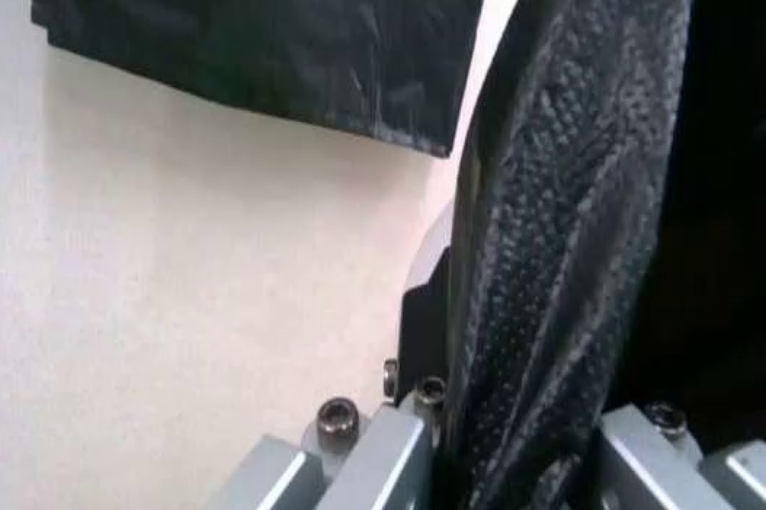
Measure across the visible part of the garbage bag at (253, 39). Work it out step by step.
Real span ≈ 29.6 cm
Edge pixels: (48, 39), (473, 39)
Span in pixels = 473 - 48 = 425 px
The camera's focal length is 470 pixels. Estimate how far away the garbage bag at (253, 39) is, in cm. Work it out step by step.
Distance from the camera = focal length · real span / span in pixels = 470 · 29.6 / 425 = 32.7 cm
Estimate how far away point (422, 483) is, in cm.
8.7
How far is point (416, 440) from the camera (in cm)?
8.3
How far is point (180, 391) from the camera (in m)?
0.429
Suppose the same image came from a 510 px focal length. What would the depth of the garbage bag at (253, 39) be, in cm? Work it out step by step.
Distance from the camera = focal length · real span / span in pixels = 510 · 29.6 / 425 = 35.5 cm
